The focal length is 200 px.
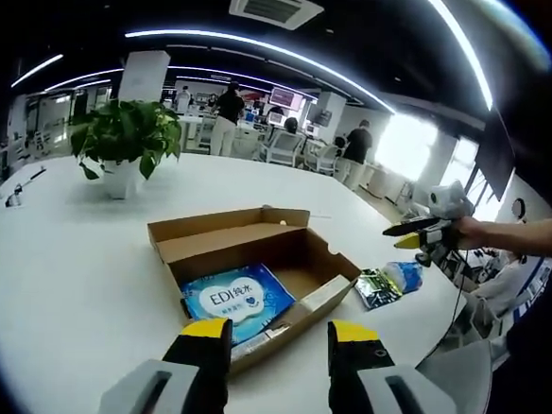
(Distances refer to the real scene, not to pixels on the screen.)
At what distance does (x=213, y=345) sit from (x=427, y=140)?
5126mm

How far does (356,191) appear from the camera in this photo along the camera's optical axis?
4084 millimetres

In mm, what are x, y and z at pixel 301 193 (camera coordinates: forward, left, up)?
(874, -110, 61)

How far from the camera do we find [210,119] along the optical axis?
264.3 cm

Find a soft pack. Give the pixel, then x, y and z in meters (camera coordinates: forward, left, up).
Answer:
(235, 301), at (0.271, 0.062, -0.140)

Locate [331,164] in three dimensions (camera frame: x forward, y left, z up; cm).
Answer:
(326.0, -93.4, 73.0)

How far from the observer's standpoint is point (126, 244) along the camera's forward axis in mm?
333

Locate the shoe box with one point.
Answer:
(252, 251)

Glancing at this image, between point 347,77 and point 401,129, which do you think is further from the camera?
point 401,129

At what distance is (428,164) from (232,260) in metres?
4.802

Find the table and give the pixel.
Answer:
(63, 267)

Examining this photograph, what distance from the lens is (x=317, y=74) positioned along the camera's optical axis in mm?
4190

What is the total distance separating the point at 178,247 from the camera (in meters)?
0.302

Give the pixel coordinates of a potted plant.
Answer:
[125, 144]

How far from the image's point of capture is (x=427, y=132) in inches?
133.91

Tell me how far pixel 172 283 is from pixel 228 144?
274.2 centimetres

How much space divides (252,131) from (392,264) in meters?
2.882

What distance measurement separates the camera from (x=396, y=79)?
9.528 ft

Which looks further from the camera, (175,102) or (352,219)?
(175,102)

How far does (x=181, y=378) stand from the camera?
3.8cm

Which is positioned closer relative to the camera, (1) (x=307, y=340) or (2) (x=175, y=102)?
(1) (x=307, y=340)
